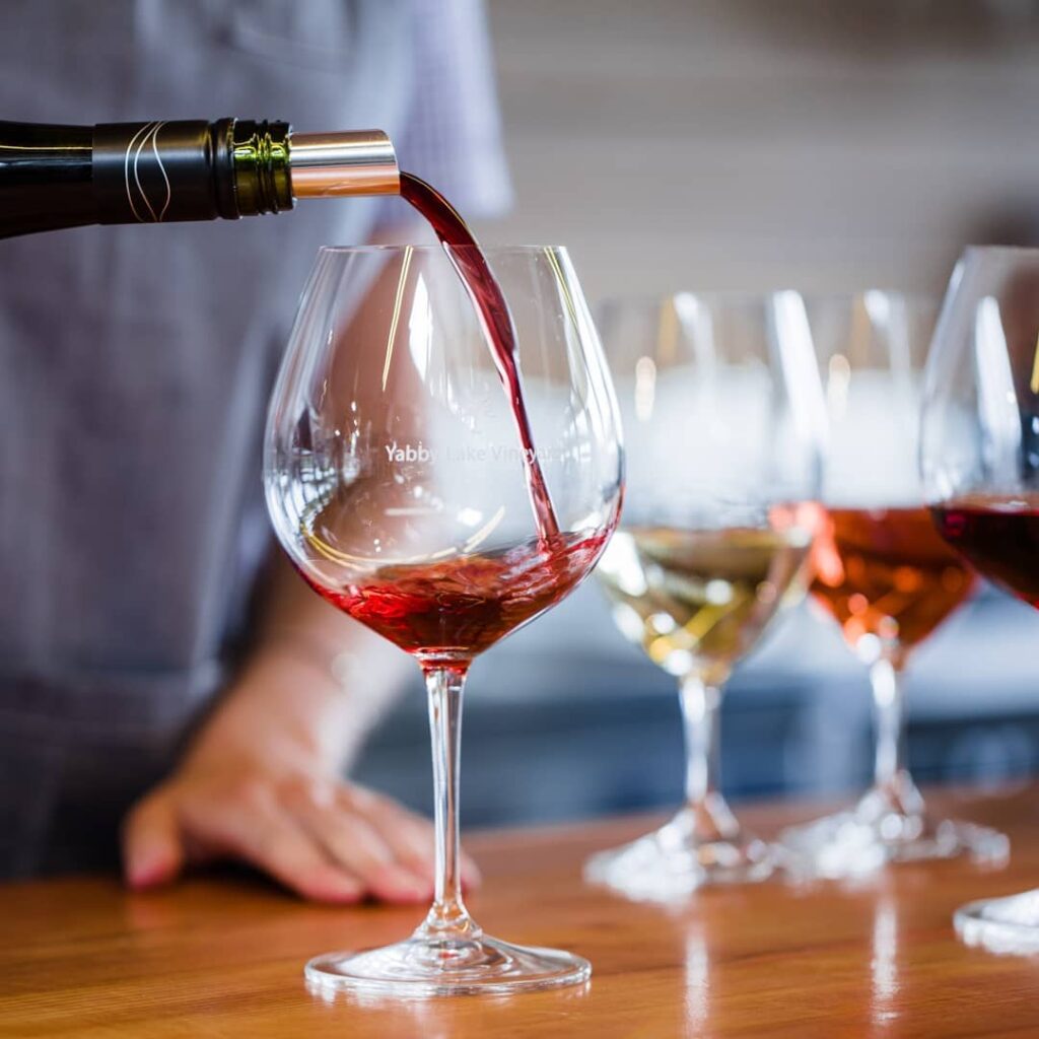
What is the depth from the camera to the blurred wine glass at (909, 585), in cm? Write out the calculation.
Edges: (854, 296), (924, 858)
Real size across the line of sight ~ 22.2 cm
Apparent size = sqrt((924 - 854)**2 + (858 - 296)**2) = 566 px
Focal length ~ 3120 px
Distance = focal length * real size / apparent size = 3120 * 22.2 / 566 = 122.4 cm
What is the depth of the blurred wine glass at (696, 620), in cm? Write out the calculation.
Edges: (708, 295), (685, 900)
Real size across the line of sight ~ 22.6 cm
Apparent size = sqrt((708 - 685)**2 + (900 - 295)**2) = 605 px
Distance = focal length * real size / apparent size = 3120 * 22.6 / 605 = 116.5 cm
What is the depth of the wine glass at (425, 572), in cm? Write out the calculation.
Edges: (440, 248), (440, 995)
Real size across the line of sight ~ 21.9 cm
Apparent size = 995 - 248 = 747 px
Distance = focal length * real size / apparent size = 3120 * 21.9 / 747 = 91.5 cm
